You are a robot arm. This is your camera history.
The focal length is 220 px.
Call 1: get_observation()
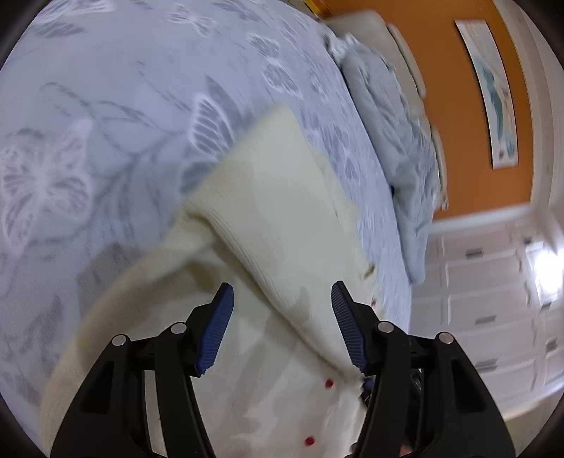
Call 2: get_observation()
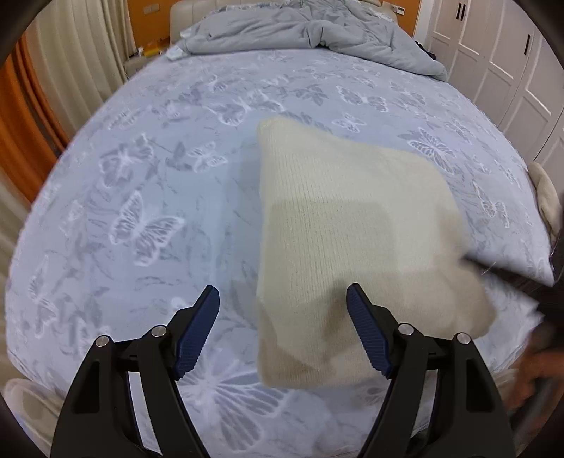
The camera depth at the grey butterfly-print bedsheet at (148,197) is 26 centimeters.
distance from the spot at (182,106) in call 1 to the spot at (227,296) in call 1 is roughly 14 centimeters
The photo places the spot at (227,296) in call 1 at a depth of 11 centimeters.
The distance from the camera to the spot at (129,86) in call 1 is 9 centimeters.
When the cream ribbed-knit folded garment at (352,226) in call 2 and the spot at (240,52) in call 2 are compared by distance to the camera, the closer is the cream ribbed-knit folded garment at (352,226) in call 2.
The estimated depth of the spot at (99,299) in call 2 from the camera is 19 centimeters.
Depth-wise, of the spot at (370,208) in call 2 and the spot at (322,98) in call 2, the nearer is the spot at (370,208) in call 2.
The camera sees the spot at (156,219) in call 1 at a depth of 11 centimeters.
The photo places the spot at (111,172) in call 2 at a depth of 29 centimeters.
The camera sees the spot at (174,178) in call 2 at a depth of 28 centimeters.
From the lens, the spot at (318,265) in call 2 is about 14 centimeters away.
